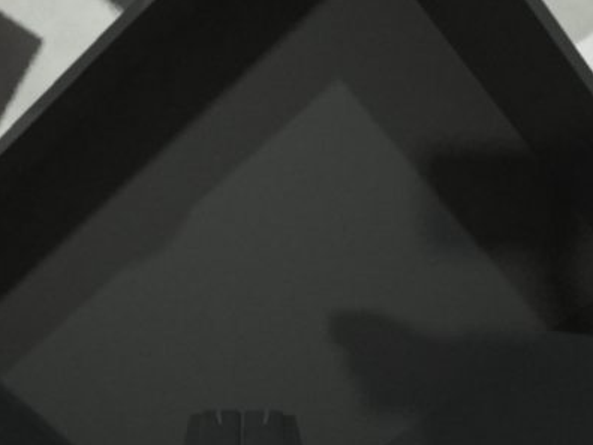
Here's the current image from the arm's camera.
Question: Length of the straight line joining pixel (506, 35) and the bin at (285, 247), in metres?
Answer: Best guess: 0.113 metres.

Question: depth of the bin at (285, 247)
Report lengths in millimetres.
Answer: Estimated at 209 millimetres.

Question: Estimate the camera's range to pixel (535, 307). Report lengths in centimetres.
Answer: Roughly 23.2 centimetres from the viewpoint.

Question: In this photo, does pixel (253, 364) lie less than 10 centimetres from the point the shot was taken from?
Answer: No

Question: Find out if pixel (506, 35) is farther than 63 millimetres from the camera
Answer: Yes

